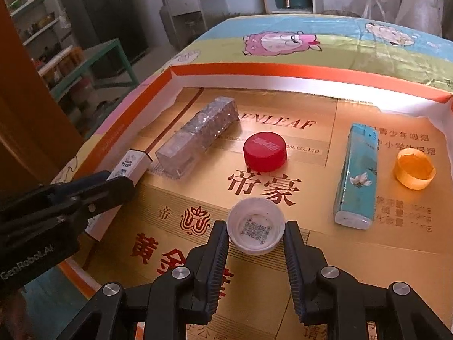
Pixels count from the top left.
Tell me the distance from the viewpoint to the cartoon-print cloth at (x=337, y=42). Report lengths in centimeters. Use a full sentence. The cartoon-print cloth at (x=337, y=42) is at a depth of 29.7 centimeters.
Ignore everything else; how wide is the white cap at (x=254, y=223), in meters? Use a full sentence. The breadth of the white cap at (x=254, y=223) is about 0.031 meters.
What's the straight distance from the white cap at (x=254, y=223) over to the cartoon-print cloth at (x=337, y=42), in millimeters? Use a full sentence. The real-world distance between the white cap at (x=254, y=223) and the cartoon-print cloth at (x=337, y=42) is approximately 298 millimeters.
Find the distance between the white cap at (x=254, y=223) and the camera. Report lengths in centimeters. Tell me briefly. The depth of the white cap at (x=254, y=223) is 12.6 centimeters.
